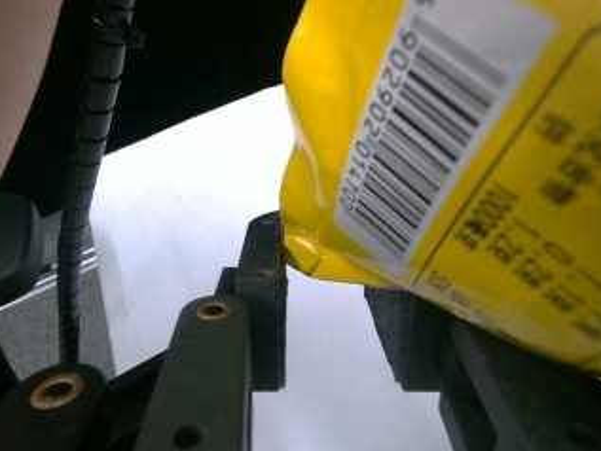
Which object has the greater depth, the surface at column 262, row 355 or the surface at column 167, row 302?
=> the surface at column 167, row 302
Tell me: the surface at column 522, row 357 or the surface at column 311, row 396, which is nearer the camera?
=> the surface at column 522, row 357
is the camera less than 600 millimetres away from the surface at column 209, row 163
Reply YES or NO.
=> YES
Estimate depth: the surface at column 135, row 194. Use millimetres.
=> around 314 millimetres
Depth to the barcode at column 425, row 131, please. Use millimetres.
=> around 55 millimetres
How far is the surface at column 177, row 237 from me, looking through this camera? Use millimetres.
=> around 280 millimetres
